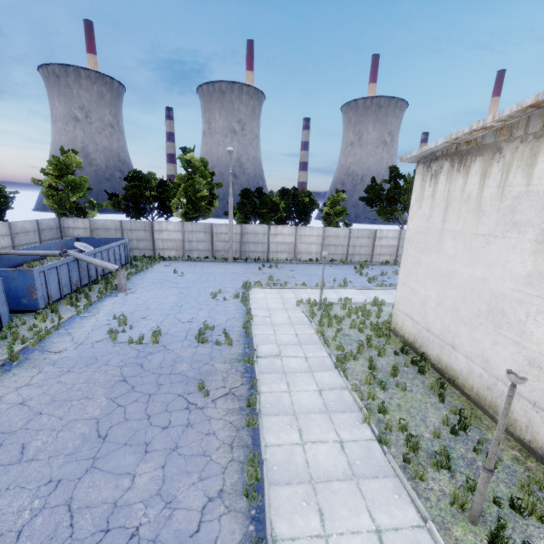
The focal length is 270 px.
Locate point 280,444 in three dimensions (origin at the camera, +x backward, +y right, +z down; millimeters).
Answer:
(-6918, 227, 4399)

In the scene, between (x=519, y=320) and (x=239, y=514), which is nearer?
(x=239, y=514)

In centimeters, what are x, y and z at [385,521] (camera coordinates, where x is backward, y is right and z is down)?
(-533, 222, 489)

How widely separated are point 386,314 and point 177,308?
469 inches

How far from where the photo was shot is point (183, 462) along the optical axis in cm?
633

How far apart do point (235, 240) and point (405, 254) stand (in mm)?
18730

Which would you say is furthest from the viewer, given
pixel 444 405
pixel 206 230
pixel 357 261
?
pixel 357 261

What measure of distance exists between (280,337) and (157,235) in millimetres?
20048

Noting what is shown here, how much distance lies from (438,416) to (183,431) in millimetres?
7378

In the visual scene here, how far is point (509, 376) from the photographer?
455 centimetres

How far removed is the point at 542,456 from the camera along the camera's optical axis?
670 centimetres

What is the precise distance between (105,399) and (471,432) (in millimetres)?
10589

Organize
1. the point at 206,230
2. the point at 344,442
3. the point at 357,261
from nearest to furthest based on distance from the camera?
the point at 344,442 → the point at 206,230 → the point at 357,261

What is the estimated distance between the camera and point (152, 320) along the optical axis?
13.7 metres

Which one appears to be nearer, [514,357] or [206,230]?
[514,357]

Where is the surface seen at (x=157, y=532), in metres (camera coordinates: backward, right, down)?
(-4.99, -2.10, 4.78)

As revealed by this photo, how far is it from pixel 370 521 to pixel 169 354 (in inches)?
322

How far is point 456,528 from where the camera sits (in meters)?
5.27

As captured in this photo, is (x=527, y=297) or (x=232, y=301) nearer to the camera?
(x=527, y=297)

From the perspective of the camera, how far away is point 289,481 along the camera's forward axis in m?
6.02

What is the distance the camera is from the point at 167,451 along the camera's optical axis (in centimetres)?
659

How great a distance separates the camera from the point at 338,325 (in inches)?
549

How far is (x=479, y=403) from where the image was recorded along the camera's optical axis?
847 cm
